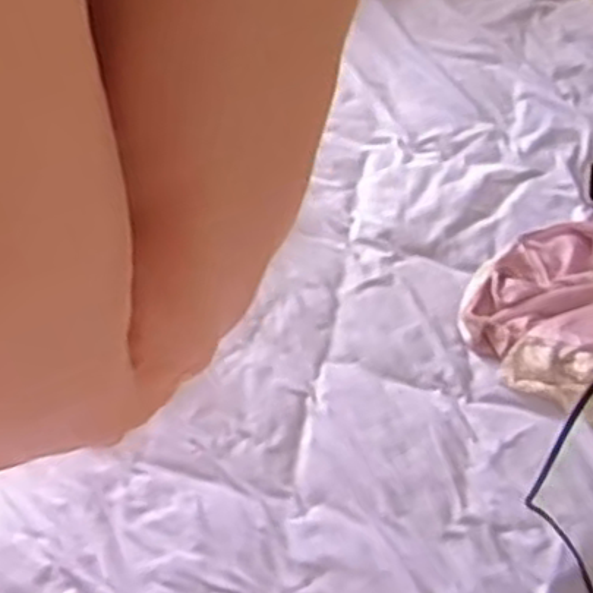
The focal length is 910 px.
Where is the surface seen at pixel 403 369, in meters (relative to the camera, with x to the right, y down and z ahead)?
(0.127, 0.088, 1.084)

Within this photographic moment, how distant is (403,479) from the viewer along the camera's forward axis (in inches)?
39.40

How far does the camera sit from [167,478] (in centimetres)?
99.0

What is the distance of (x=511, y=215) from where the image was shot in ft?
3.993

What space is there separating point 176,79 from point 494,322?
30.31 inches

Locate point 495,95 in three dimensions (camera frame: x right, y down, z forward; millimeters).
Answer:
(287, -289, 1325)

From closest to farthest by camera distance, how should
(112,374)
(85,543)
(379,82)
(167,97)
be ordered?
(167,97) → (112,374) → (85,543) → (379,82)

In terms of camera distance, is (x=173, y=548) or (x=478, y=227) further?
(x=478, y=227)

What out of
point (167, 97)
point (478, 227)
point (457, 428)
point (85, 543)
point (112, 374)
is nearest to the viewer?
point (167, 97)

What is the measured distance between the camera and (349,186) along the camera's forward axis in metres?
1.224

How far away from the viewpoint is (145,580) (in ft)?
3.049

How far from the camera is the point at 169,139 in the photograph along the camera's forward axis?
446 mm

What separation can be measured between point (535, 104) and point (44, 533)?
86.6 cm

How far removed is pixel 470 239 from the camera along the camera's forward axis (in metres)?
1.182

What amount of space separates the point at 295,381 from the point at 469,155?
42.4cm

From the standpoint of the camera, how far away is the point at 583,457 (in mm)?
1025

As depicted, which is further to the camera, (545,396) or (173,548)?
(545,396)

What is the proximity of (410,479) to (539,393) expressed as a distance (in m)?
0.190

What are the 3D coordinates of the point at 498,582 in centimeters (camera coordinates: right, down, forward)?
(21.3, 30.2, 95.8)

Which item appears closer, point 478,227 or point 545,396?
point 545,396

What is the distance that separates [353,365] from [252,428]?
0.146 meters

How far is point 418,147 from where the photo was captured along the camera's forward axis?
1.268 meters

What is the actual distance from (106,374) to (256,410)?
490mm
